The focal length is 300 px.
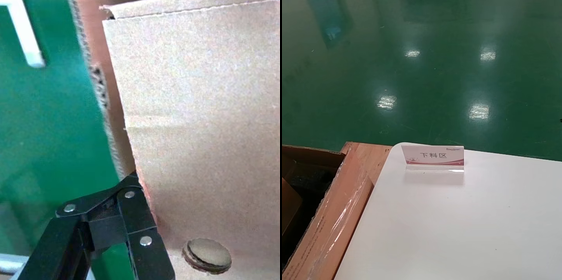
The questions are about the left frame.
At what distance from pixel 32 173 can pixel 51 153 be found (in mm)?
200

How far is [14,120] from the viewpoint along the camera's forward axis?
1407 millimetres

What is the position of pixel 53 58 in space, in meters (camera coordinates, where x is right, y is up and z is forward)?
(-0.299, 0.292, 1.167)

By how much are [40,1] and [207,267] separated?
3.683 ft

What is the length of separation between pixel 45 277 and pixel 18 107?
136.6 centimetres

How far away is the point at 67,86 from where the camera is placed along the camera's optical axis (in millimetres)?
1208

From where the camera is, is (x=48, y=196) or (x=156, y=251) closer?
(x=156, y=251)

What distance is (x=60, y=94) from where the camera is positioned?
1238 millimetres

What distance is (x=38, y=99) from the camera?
129.9 cm

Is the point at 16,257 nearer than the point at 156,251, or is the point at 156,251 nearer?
the point at 156,251

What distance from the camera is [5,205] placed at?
178.3 centimetres

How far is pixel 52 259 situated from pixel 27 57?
1.200 meters

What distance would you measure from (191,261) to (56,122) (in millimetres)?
1247

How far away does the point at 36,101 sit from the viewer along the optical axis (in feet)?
4.283

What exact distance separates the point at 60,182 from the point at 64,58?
61.8 cm

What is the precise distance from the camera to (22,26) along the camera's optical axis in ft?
3.721

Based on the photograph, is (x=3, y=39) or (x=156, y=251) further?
(x=3, y=39)

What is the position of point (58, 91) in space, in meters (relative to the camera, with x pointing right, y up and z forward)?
(-0.300, 0.187, 1.236)

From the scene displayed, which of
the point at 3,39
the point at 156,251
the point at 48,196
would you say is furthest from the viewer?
the point at 48,196

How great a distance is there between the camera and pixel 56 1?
3.424 feet

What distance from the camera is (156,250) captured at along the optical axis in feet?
0.298

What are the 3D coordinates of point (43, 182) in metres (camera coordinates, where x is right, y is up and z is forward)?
(-0.452, -0.208, 1.562)

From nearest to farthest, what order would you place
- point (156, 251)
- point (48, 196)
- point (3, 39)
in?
point (156, 251)
point (3, 39)
point (48, 196)
